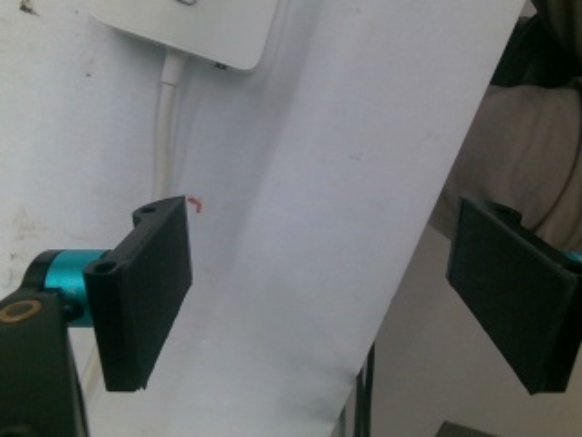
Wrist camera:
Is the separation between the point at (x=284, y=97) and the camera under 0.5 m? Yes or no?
yes
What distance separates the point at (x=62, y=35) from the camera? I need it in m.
about 0.210 m
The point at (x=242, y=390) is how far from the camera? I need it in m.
about 0.286 m
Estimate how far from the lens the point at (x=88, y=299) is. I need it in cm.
about 7.3 cm
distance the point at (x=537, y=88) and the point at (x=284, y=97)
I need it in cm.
about 33.2 cm
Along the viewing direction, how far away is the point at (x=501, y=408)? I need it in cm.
about 116.2 cm
